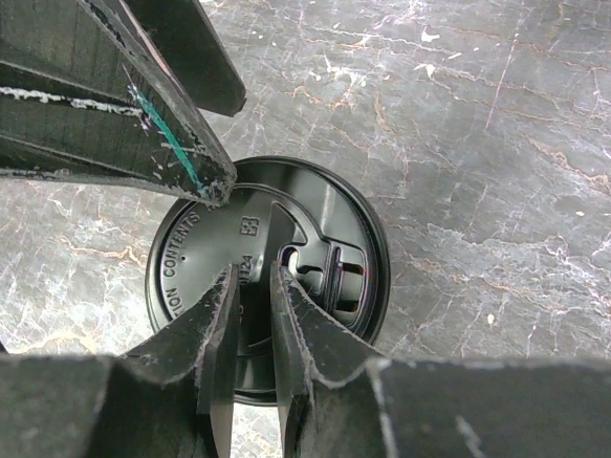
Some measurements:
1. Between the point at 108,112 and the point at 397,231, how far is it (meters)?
Estimated: 0.192 meters.
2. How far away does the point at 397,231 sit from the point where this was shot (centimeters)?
Somewhere near 27.2 centimeters.
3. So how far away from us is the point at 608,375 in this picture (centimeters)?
The point at 608,375 sits about 3.5 centimeters away.
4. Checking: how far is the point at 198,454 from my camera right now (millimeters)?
About 62 millimeters.
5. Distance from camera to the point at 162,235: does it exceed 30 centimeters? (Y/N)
N
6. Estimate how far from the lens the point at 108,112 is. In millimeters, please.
About 114 millimeters from the camera.
